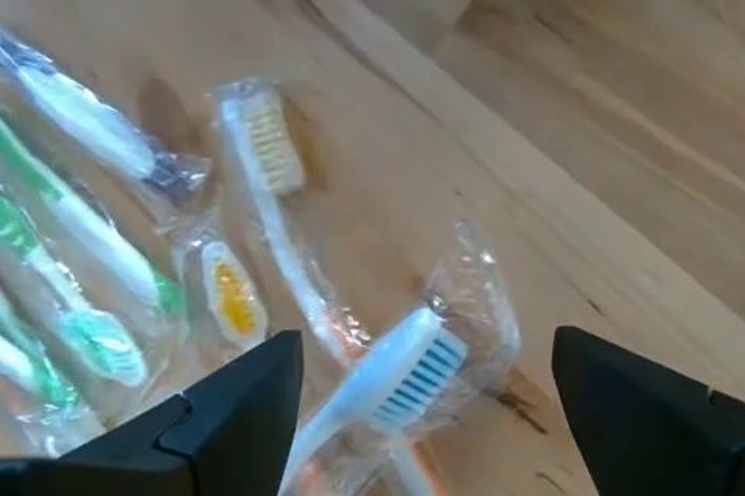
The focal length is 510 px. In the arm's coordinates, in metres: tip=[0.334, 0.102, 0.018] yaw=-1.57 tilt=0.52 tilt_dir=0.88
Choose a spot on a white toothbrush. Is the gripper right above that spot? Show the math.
White toothbrush: pixel (398, 381)
Where the gripper would land: (438, 343)
Gap right in the image ≈ -0.008 m
Gap up in the image ≈ -0.009 m
Image right, in the arm's axes = (cos(yaw), sin(yaw)) = (cos(-1.57), sin(-1.57)) = (0.001, -1.000)
Image up, in the arm's axes = (-sin(yaw), cos(yaw)) = (1.000, 0.001)
Move = gap right · image right + gap up · image up = -0.008 · (0.001, -1.000) + (-0.009) · (1.000, 0.001) = (-0.009, 0.008) m
Target = tip + move = (0.334, 0.102) + (-0.009, 0.008) = (0.325, 0.110) m
Distance to move = √((-0.009)² + 0.008²) = 0.012 m
Lined up (within 0.02 m)? 0.012 < 0.02, so yes
